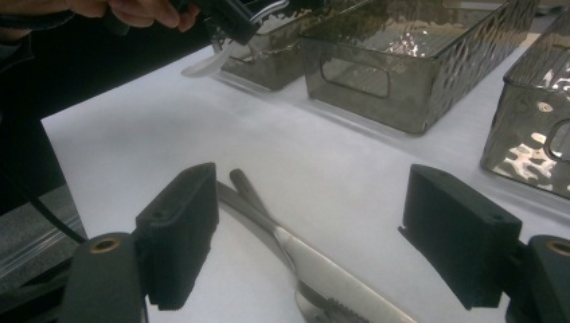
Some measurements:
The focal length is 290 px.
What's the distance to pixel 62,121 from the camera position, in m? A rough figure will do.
0.45 m or so.
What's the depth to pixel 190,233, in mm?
Close to 75 mm.
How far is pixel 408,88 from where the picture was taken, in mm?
Its depth is about 249 mm.
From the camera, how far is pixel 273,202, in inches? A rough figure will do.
Estimated at 10 in.
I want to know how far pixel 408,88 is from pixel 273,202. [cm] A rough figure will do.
Around 15 cm.
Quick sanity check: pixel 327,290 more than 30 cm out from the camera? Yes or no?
No
